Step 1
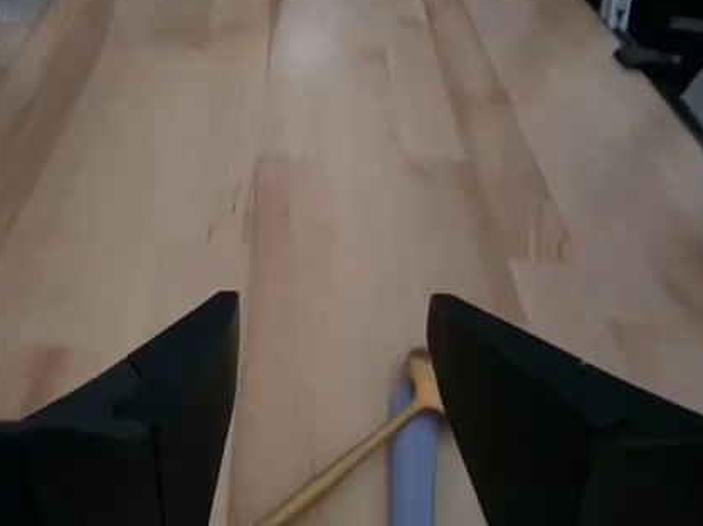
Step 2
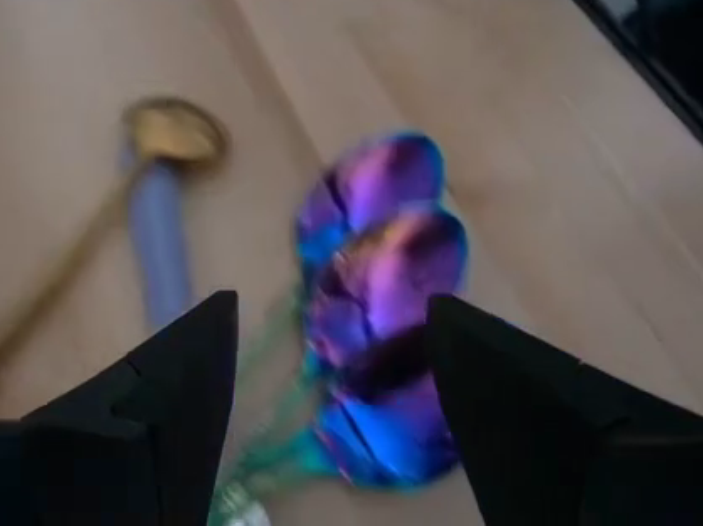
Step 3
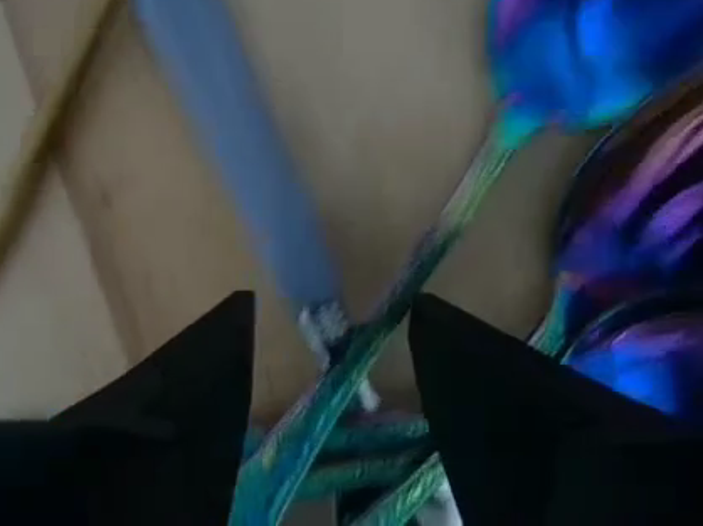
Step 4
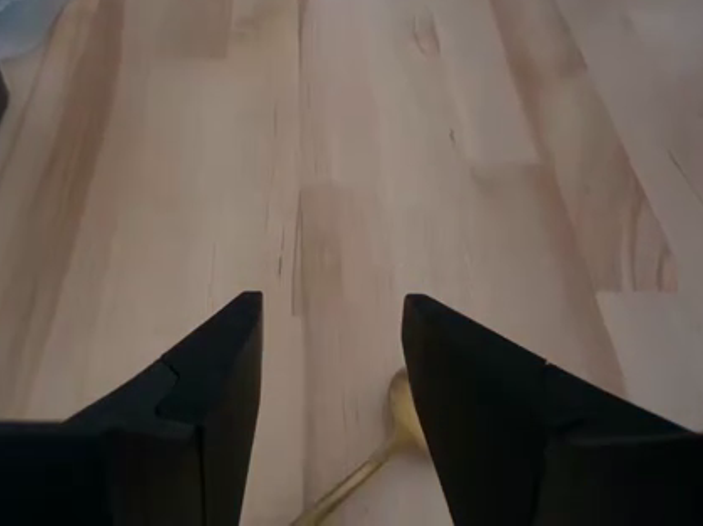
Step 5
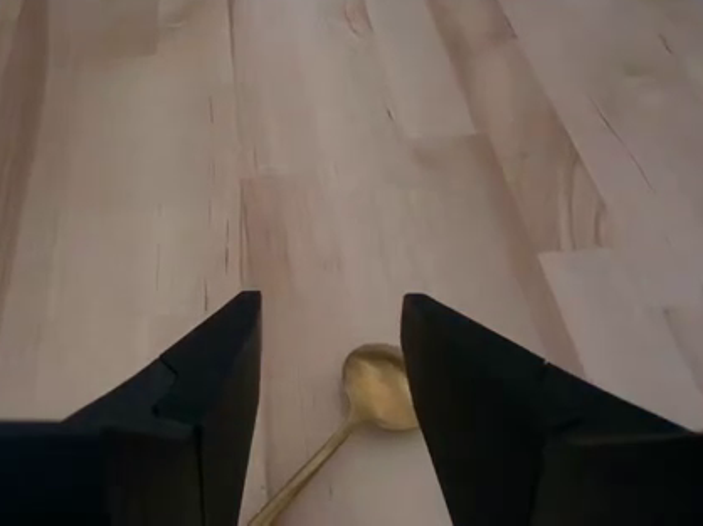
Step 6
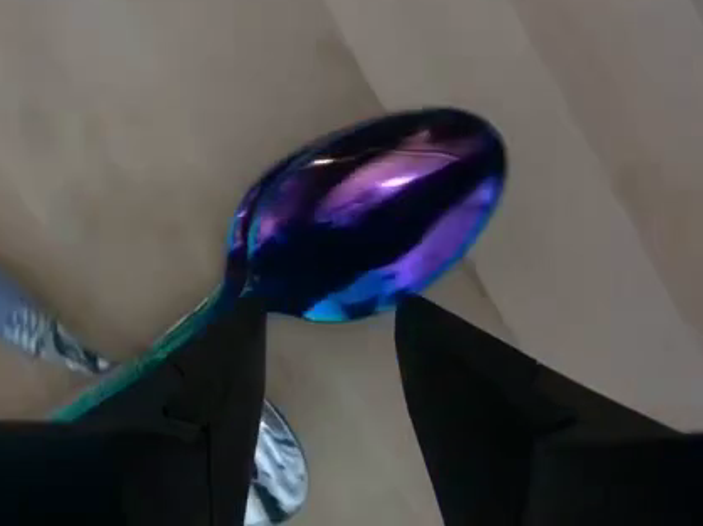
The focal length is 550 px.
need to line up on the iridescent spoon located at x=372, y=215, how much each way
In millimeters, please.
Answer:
Right: 8mm and up: 16mm
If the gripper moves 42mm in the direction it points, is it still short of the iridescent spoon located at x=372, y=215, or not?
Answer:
No
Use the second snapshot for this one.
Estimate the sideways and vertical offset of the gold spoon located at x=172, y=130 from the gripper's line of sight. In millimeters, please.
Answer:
Left: 56mm and up: 20mm
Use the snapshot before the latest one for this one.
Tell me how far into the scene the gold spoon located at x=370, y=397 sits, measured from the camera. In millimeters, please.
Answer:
216mm
